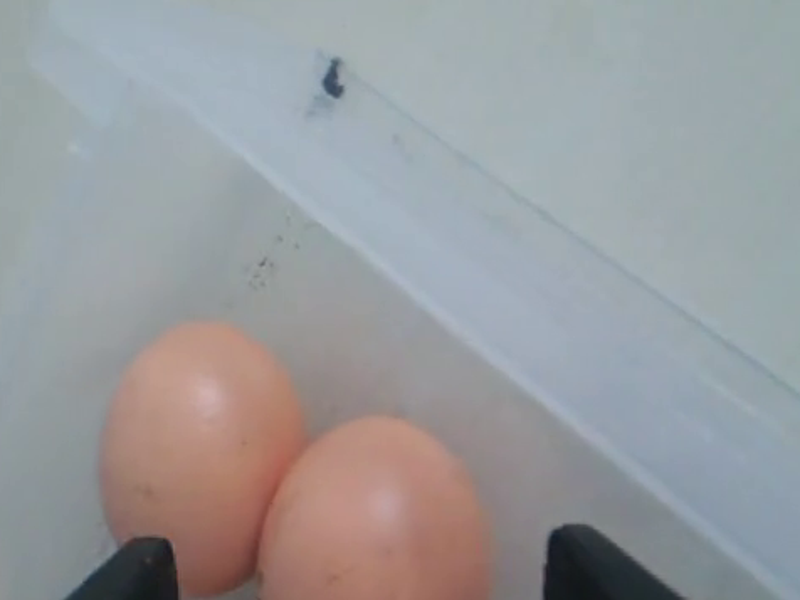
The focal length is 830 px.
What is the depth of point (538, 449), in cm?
17.4
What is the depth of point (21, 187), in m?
0.247
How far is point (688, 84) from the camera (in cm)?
15.4
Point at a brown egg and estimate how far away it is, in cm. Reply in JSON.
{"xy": [375, 567], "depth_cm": 12.9}
